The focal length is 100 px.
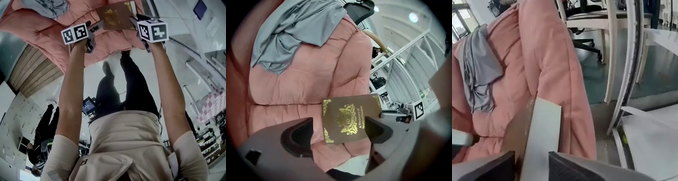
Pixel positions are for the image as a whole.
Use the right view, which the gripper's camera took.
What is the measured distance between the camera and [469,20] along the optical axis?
2.64 meters

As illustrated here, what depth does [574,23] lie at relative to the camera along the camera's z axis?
1.686 ft

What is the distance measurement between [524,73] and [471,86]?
24.5cm

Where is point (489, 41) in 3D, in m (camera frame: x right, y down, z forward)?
(-0.256, -0.191, 0.279)

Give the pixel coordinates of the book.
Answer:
(536, 156)

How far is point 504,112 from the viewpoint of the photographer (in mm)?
348

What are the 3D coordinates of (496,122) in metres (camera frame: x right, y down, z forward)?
(-0.282, 0.137, 0.341)

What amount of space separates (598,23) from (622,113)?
0.45 metres

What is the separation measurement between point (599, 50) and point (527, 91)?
81.7 cm

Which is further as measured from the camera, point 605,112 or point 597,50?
point 597,50

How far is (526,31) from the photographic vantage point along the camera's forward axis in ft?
0.82

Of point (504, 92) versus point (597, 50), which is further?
point (597, 50)

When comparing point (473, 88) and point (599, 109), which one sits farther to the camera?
point (599, 109)

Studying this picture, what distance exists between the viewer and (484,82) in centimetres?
31.3

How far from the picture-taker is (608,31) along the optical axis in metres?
0.38

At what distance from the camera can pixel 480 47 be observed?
10.32 inches

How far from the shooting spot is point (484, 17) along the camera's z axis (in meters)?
3.22

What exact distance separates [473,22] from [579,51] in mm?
5124
